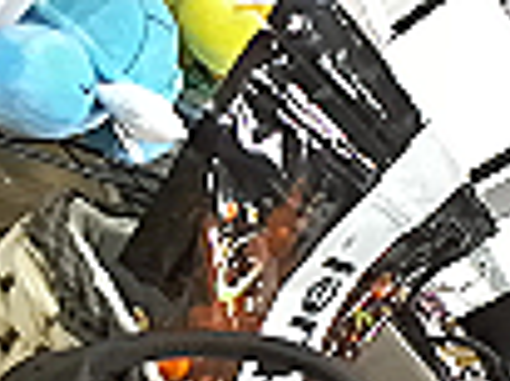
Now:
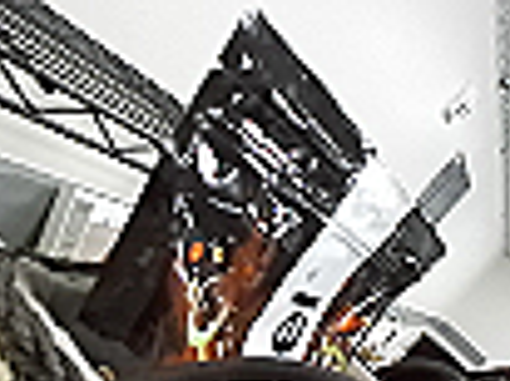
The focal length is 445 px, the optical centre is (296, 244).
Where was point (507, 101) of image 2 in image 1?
out of view
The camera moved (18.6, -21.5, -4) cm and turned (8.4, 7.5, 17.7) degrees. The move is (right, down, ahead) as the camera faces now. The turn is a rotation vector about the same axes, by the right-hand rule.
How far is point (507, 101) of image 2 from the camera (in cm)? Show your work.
Same point in image 1: out of view, so can't triangulate
Estimated depth ≈ 174.3 cm
